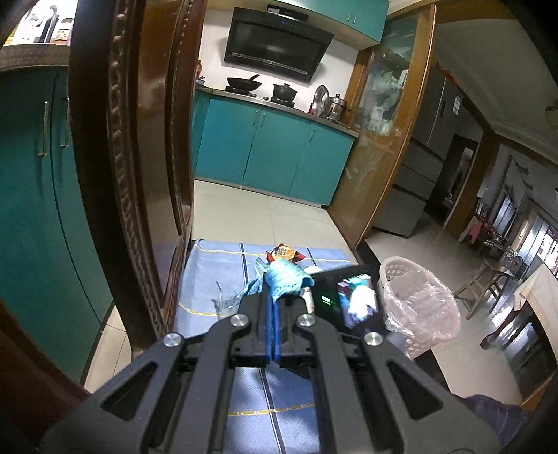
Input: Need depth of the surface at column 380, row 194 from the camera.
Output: About 1.301 metres from the camera.
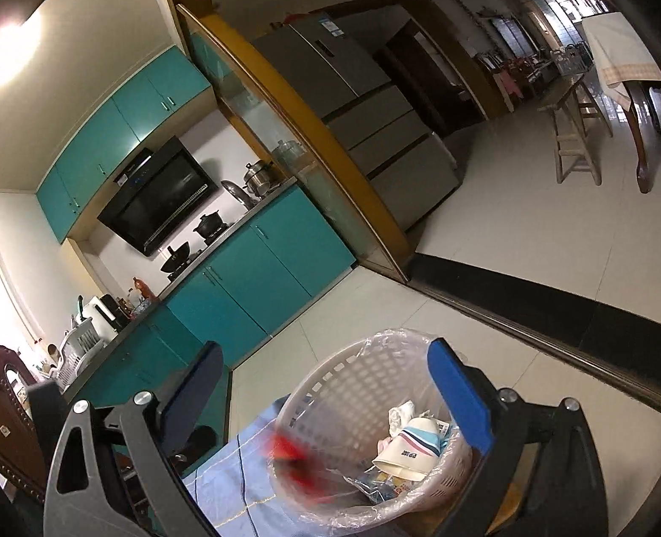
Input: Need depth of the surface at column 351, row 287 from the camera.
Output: About 1.715 metres from the camera.
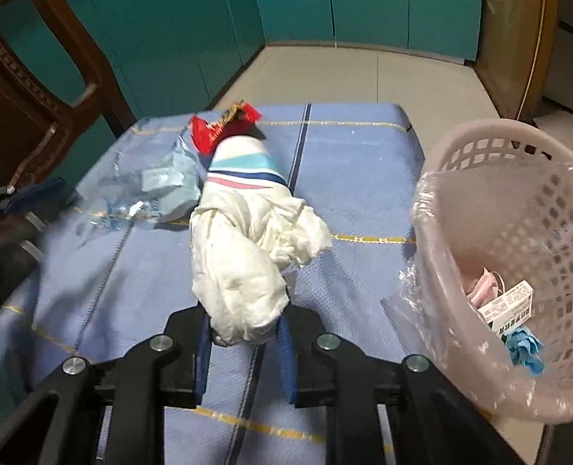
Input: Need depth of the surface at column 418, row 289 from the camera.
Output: About 0.179 metres from the camera.
